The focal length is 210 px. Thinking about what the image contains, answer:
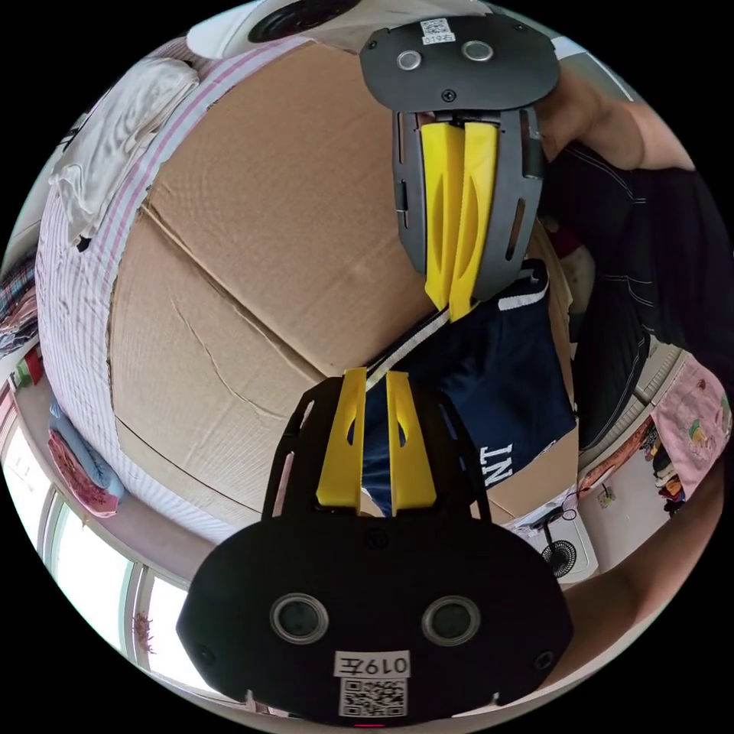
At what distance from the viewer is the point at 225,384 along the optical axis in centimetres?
26.8

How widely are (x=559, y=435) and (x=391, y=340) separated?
32.1 centimetres

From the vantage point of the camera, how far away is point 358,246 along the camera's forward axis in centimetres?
18.4

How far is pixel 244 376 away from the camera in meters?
0.260

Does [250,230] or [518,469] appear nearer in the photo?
[250,230]

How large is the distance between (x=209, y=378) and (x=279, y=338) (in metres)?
0.142

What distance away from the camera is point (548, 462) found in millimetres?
417

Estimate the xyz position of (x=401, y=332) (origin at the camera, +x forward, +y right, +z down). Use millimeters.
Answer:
(232, 34, -45)

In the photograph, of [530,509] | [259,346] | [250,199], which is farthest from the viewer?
[530,509]

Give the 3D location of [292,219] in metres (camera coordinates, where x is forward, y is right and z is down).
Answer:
(0.166, -0.075, -0.147)

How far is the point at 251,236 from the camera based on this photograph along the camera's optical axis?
0.170 m

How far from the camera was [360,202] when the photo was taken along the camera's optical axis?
16.2 centimetres

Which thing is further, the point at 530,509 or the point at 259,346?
the point at 530,509

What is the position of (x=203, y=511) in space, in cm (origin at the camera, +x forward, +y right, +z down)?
(60.3, -68.1, 56.2)

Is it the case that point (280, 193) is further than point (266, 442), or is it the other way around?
point (266, 442)

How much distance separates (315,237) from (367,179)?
2.95 inches

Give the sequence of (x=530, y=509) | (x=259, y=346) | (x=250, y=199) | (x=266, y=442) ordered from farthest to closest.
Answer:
1. (x=530, y=509)
2. (x=266, y=442)
3. (x=259, y=346)
4. (x=250, y=199)

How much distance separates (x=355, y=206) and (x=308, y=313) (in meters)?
0.119

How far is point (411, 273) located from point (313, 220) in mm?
109

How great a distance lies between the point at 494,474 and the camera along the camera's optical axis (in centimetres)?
29.6

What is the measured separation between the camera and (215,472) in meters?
0.415

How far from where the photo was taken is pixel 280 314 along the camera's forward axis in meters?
0.218

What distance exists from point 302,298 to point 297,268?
0.031 meters
